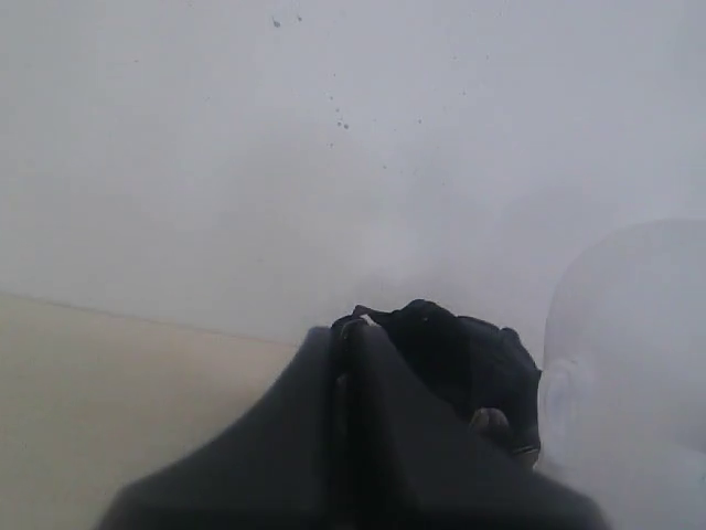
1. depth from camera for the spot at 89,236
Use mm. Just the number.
677
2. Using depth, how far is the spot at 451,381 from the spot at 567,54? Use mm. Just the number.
409
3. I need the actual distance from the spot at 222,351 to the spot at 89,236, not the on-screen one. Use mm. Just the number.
218
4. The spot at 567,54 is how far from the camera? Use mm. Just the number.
655
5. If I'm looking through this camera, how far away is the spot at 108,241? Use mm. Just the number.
682
